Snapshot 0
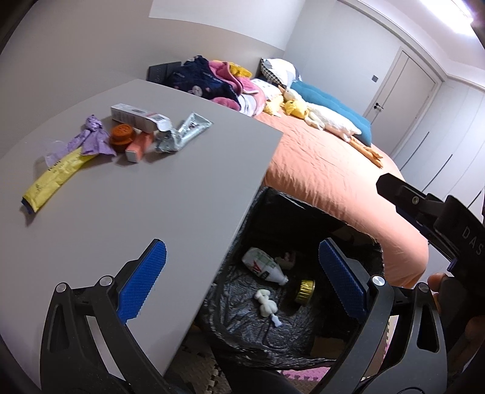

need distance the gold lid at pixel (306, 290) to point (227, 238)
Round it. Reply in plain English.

The Euclidean distance from the gold lid at pixel (306, 290) to point (227, 238) measures 0.37 m.

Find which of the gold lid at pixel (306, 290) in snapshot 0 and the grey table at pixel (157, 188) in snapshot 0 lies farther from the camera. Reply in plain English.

Of the gold lid at pixel (306, 290) in snapshot 0 and the grey table at pixel (157, 188) in snapshot 0, the one farther from the camera is the gold lid.

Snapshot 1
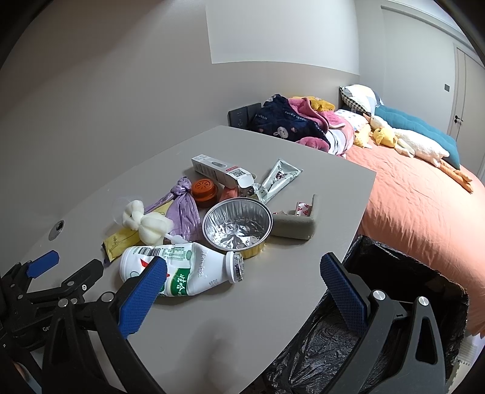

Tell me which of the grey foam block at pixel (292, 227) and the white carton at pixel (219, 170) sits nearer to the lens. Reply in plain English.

From the camera's viewpoint, the closer of the grey foam block at pixel (292, 227) and the white carton at pixel (219, 170) is the grey foam block.

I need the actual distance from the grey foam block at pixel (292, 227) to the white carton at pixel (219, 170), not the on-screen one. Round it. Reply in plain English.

The actual distance between the grey foam block at pixel (292, 227) and the white carton at pixel (219, 170) is close to 0.14 m.

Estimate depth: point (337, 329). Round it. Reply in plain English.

Point (337, 329) sits 0.34 m from the camera.

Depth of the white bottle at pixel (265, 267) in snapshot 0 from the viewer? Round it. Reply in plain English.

From where the picture was taken, the white bottle at pixel (265, 267) in snapshot 0 is about 0.47 m away.

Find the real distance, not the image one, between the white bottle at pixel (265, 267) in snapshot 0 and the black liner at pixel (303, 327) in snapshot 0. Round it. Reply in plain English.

A straight line from the white bottle at pixel (265, 267) in snapshot 0 to the black liner at pixel (303, 327) in snapshot 0 would be 0.22 m long.

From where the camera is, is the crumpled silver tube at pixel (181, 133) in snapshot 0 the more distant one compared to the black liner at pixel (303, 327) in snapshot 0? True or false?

false

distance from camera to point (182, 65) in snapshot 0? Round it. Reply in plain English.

Along the camera's viewing axis, point (182, 65) in snapshot 0 is 0.56 m out.

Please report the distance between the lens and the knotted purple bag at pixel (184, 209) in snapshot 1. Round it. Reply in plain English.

The scene depth at the knotted purple bag at pixel (184, 209) in snapshot 1 is 0.26 m.

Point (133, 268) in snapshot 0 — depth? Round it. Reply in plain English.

The depth of point (133, 268) in snapshot 0 is 0.07 m.

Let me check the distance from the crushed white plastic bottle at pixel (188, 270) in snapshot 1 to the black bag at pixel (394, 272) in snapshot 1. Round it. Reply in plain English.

The distance from the crushed white plastic bottle at pixel (188, 270) in snapshot 1 to the black bag at pixel (394, 272) in snapshot 1 is 0.40 m.

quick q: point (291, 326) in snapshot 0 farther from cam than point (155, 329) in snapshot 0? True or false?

true

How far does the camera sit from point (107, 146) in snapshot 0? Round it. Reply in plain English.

The scene depth at point (107, 146) in snapshot 0 is 0.22 m.

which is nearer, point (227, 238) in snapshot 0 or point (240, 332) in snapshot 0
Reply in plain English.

Comparing how far point (227, 238) in snapshot 0 and point (240, 332) in snapshot 0 are from the camera, the nearer is point (227, 238) in snapshot 0.

